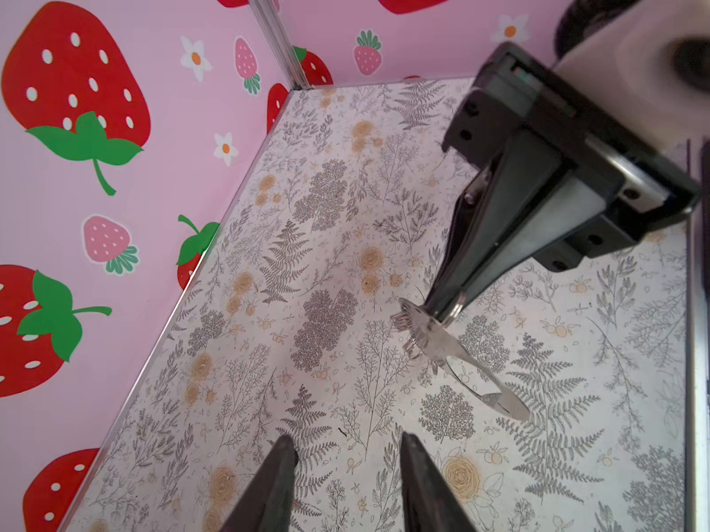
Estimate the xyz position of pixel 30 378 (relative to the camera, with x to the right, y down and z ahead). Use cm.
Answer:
(-46.8, 15.1, 41.1)

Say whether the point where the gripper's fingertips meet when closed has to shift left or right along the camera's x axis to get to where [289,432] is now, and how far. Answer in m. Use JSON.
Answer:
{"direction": "left", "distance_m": 0.087}

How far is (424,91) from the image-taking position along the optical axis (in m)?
0.602

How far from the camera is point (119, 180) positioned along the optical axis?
0.478 metres

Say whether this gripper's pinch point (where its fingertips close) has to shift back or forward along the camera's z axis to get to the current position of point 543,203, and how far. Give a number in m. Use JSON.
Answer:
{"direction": "forward", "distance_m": 0.032}

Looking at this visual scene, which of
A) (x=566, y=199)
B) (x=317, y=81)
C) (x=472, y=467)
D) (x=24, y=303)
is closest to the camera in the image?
(x=566, y=199)

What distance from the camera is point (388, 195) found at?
51.8 cm

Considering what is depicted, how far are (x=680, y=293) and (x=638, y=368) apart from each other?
3.74 inches

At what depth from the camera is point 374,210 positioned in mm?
514

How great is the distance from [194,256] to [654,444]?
72.6 cm

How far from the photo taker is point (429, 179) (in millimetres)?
506

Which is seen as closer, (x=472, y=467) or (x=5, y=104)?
(x=472, y=467)

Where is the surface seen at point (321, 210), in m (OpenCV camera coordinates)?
(-0.063, -0.093, 0.552)

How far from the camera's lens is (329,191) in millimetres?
566

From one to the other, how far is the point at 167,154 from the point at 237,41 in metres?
0.282

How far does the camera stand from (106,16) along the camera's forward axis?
438 millimetres

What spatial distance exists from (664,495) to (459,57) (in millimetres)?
679

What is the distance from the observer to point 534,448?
0.314 m

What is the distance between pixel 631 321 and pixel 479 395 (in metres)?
0.185

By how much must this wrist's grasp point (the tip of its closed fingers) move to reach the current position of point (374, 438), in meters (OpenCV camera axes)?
(0.027, 0.146, 0.272)

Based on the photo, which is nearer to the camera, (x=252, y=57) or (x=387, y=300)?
(x=387, y=300)

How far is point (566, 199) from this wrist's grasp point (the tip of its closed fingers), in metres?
0.122

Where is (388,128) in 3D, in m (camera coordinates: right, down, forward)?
(0.063, -0.247, 0.588)

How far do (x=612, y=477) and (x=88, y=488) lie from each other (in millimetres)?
720

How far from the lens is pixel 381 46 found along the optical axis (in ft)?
2.129

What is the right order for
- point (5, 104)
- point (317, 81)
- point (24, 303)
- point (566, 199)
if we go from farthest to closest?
point (317, 81), point (24, 303), point (5, 104), point (566, 199)
